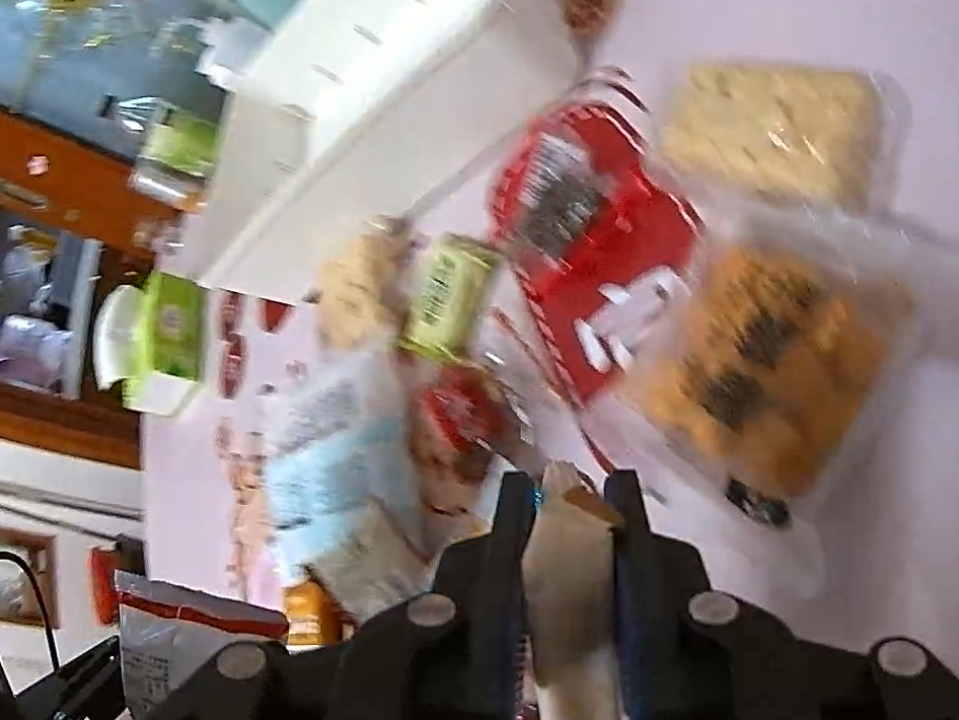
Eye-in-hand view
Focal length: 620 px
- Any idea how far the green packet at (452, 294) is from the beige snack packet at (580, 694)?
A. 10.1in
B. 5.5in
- A.
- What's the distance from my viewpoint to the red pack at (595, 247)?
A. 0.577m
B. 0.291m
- B.
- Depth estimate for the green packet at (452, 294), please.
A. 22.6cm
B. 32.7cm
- B.
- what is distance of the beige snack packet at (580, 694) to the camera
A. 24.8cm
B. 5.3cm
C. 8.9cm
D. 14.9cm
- C.
